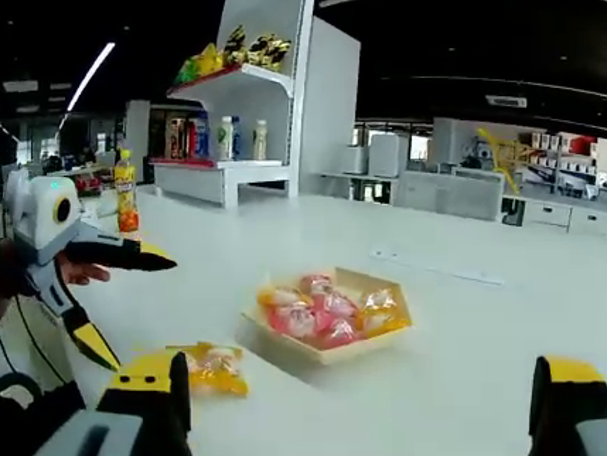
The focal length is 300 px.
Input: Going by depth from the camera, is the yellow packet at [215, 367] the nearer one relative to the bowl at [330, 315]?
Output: yes
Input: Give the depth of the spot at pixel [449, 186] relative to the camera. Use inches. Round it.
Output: ~43 inches
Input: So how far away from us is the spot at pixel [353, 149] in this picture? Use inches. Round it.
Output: ~109 inches
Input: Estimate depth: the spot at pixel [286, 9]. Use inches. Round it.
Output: ~45 inches
